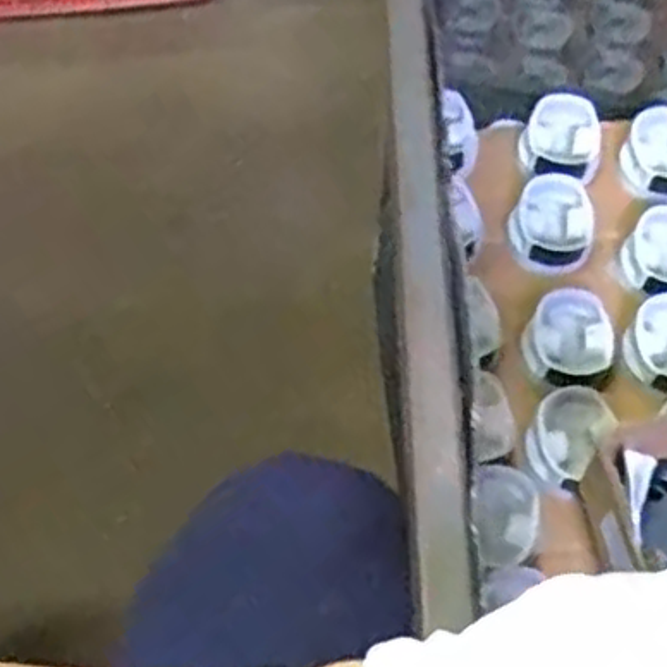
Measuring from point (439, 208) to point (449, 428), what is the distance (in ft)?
0.342

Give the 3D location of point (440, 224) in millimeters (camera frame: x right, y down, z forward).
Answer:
(48, -48, 451)

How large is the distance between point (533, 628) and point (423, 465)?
9.6 cm

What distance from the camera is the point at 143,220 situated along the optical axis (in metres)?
1.270

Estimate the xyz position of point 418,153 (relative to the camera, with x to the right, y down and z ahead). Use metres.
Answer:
(0.039, -0.083, 0.468)

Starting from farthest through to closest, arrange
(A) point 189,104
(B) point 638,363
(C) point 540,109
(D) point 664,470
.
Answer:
(A) point 189,104
(C) point 540,109
(B) point 638,363
(D) point 664,470

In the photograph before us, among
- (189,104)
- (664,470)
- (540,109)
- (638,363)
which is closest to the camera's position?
(664,470)

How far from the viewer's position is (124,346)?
123.5 cm

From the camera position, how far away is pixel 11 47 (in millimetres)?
1282

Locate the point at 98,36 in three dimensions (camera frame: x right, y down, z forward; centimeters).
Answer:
(-28.8, -36.4, 125.3)

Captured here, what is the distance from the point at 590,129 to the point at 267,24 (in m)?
0.704

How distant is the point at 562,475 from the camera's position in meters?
0.785

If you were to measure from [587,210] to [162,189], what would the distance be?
59.3cm

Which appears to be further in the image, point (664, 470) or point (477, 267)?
point (477, 267)

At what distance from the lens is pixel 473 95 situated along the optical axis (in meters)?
1.335

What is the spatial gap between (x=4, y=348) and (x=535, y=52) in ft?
2.437

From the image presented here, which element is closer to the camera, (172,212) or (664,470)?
(664,470)

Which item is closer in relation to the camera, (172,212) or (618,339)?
(618,339)

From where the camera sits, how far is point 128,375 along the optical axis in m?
1.223

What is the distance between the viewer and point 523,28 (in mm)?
1305

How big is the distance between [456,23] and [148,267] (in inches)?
21.66

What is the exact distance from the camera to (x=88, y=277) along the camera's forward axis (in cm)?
125.9

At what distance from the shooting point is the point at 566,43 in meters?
1.297
